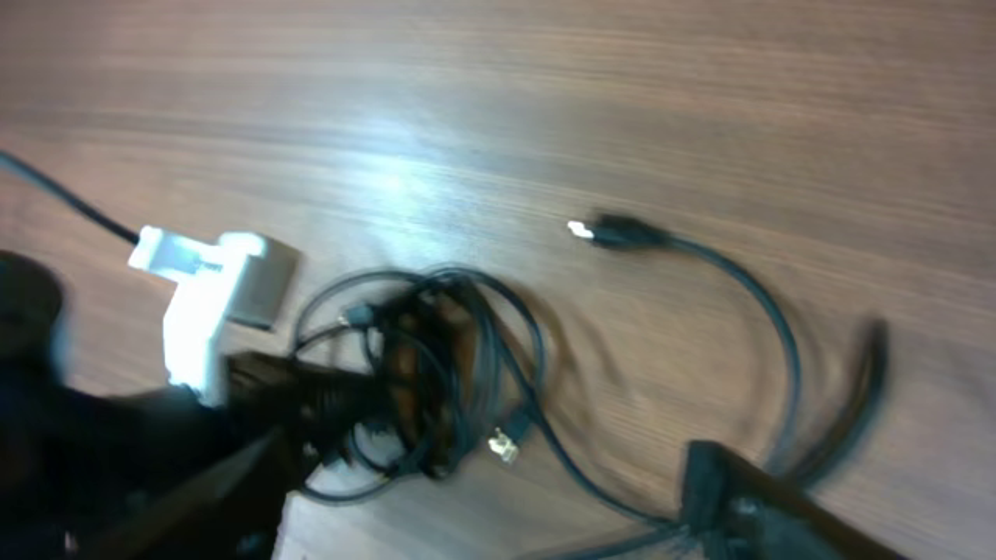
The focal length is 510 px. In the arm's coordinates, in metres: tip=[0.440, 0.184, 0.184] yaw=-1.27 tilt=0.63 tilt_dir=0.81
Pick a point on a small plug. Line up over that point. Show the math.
Small plug: at (617, 232)
Spot straight below the gripper: (613, 382)
Offset right in the image ≈ 0.005 m
Offset up in the image ≈ 0.081 m
Image right, in the arm's axes = (cos(yaw), sin(yaw)) = (cos(-1.27), sin(-1.27)) = (0.296, -0.955)
Image up, in the arm's axes = (-sin(yaw), cos(yaw)) = (0.955, 0.296)
Move = offset right × image right + offset up × image up = 0.005 × (0.296, -0.955) + 0.081 × (0.955, 0.296) = (0.079, 0.019) m
New position = tip + move = (0.440, 0.184) + (0.079, 0.019) = (0.519, 0.203) m
Length of the move = √(0.079² + 0.019²) = 0.081 m
Lined up before the move (within 0.02 m)? 0.081 ≥ 0.02, so no
